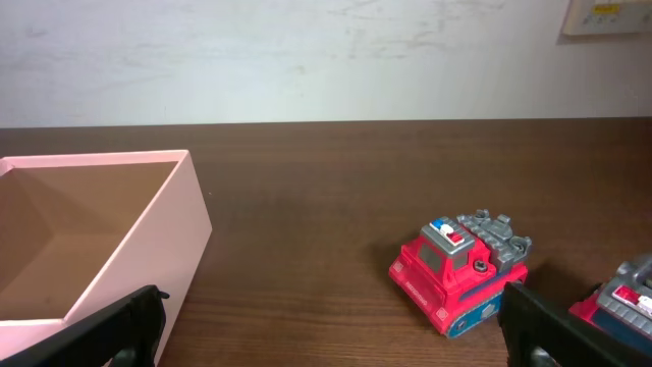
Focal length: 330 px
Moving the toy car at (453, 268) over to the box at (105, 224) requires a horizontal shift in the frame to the left.
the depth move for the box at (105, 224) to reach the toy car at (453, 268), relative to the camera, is closer
